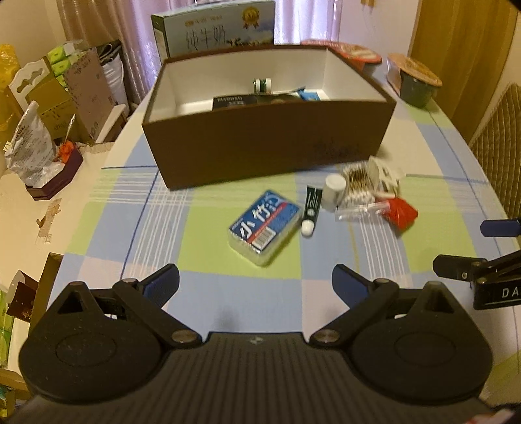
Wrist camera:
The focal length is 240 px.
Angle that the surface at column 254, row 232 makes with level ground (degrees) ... 2
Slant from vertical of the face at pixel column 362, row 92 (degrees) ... 0
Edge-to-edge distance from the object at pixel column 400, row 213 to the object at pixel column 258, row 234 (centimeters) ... 11.4
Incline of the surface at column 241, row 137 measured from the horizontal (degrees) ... 89
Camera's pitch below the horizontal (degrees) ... 56
